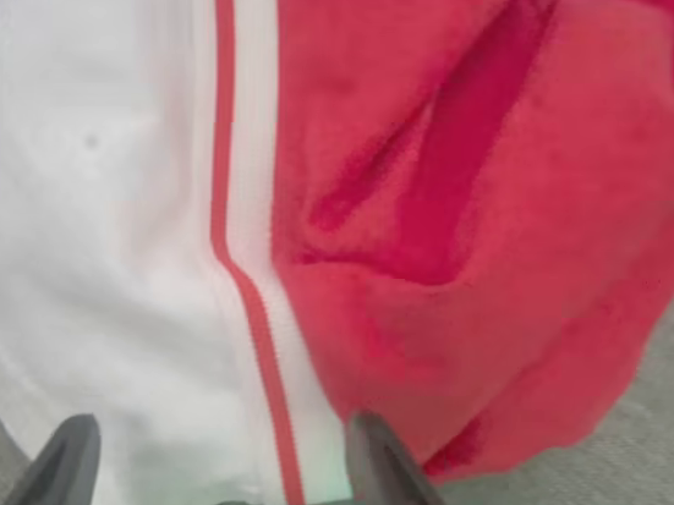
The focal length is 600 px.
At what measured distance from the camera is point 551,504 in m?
0.146

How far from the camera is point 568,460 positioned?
15.1 cm

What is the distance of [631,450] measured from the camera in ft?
0.505

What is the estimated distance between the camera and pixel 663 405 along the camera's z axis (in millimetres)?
160

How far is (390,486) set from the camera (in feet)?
0.280

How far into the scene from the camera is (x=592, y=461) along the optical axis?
15.2cm

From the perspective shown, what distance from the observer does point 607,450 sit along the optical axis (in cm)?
15.3

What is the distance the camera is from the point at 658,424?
0.158 m
